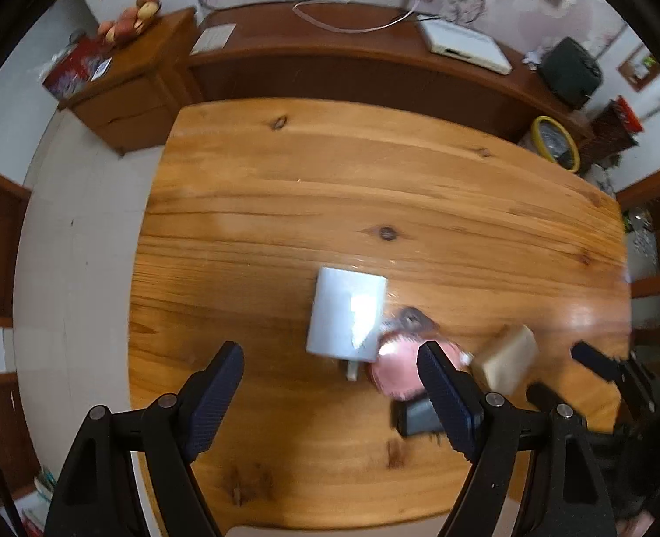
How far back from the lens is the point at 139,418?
0.062 meters
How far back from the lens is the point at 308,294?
0.193 meters
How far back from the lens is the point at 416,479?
0.171 meters
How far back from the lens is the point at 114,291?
0.797 meters
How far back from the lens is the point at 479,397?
0.073 meters
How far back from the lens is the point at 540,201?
0.222 meters
